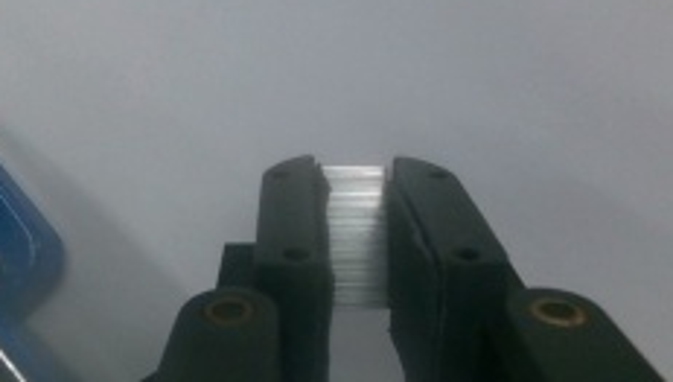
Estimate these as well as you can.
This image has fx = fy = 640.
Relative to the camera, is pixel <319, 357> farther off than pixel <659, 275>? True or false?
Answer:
False
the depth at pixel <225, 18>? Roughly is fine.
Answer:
The depth is 16 centimeters.
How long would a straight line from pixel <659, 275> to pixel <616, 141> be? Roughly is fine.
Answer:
The distance is about 3 centimeters.
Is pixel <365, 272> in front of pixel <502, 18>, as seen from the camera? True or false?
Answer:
True
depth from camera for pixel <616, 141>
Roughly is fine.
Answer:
Close to 15 centimeters.
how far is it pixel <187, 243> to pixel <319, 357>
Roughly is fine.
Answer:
Looks like 7 centimeters.
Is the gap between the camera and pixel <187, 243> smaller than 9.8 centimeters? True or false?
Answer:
False
